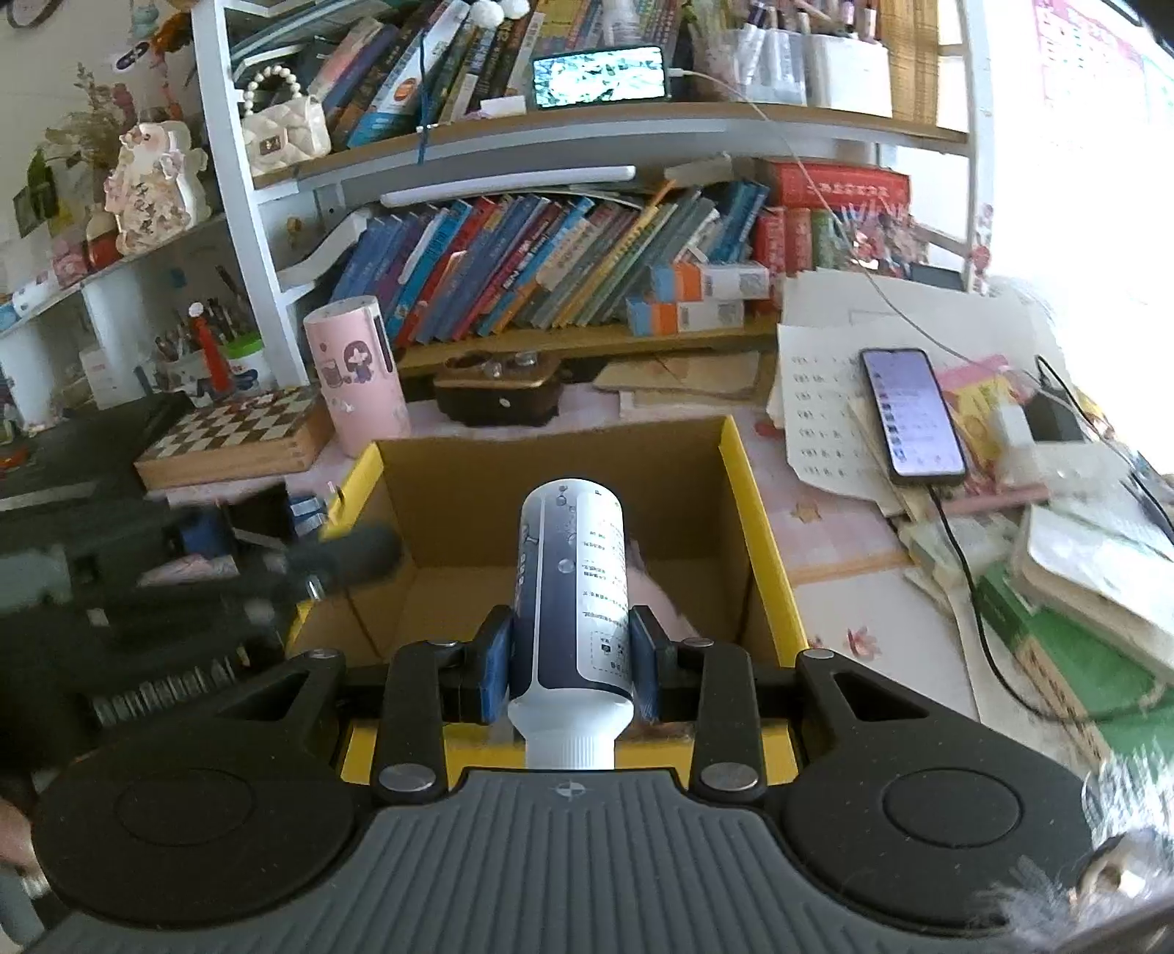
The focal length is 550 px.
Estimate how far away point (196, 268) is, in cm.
83.8
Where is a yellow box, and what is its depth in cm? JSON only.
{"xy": [682, 481], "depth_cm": 35.5}
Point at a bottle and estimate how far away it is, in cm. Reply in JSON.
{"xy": [572, 660], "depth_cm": 11.2}
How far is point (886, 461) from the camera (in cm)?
41.3
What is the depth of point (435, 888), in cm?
4.0
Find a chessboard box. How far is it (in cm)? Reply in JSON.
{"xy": [295, 452], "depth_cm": 56.0}
